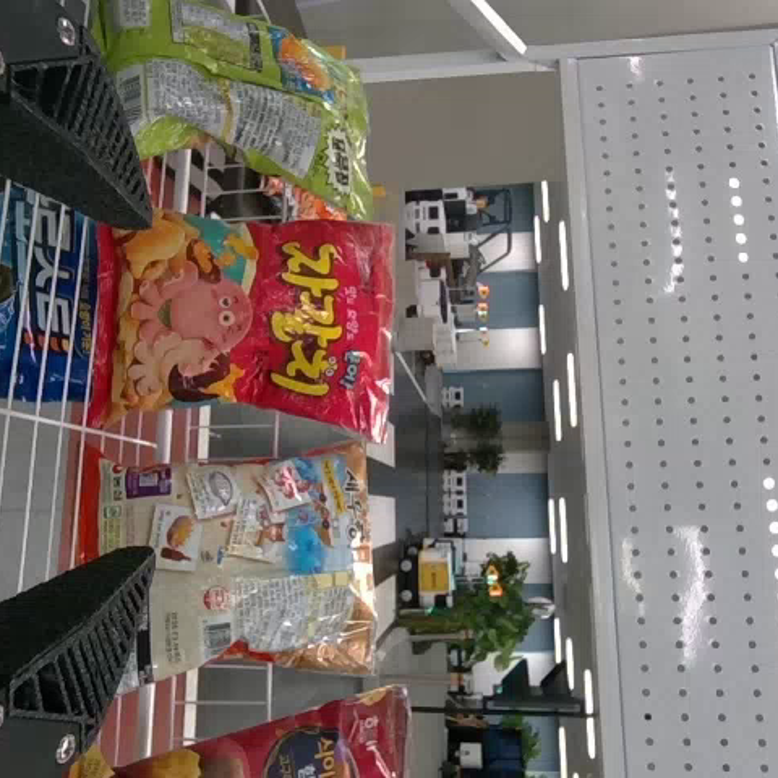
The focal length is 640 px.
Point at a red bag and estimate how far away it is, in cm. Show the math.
Location: (256, 315)
Edges: (99, 317), (389, 333)
Size in pixels = sqrt((389 - 99)^2 + (333 - 317)^2) = 290 px
Real size: about 21.0 cm
Depth = focal length * real size / size in pixels = 640 * 21.0 / 290 = 46.3 cm
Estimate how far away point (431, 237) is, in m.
8.698
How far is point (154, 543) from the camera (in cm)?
39.9
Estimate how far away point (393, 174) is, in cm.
253.1
